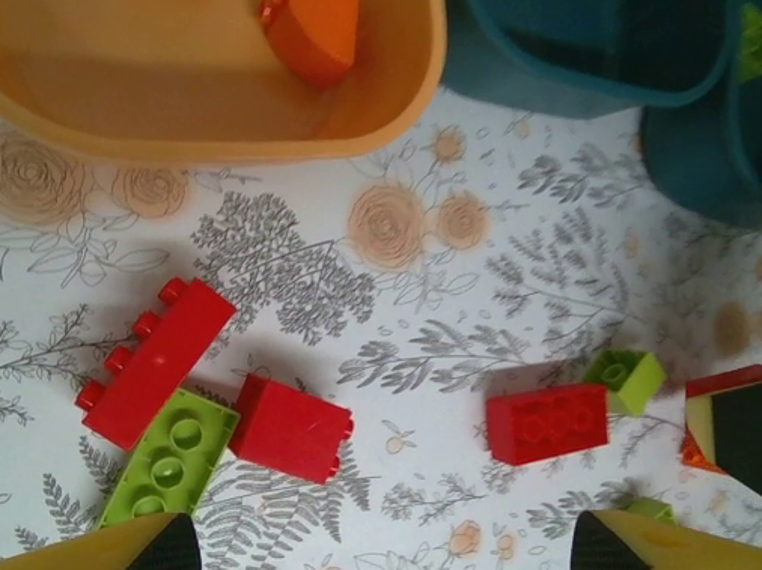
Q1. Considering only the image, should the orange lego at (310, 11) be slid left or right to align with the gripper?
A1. right

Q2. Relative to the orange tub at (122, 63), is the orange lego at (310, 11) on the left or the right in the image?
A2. right

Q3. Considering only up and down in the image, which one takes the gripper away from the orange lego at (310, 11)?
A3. down

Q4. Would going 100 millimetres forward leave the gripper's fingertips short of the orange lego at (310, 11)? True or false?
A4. true

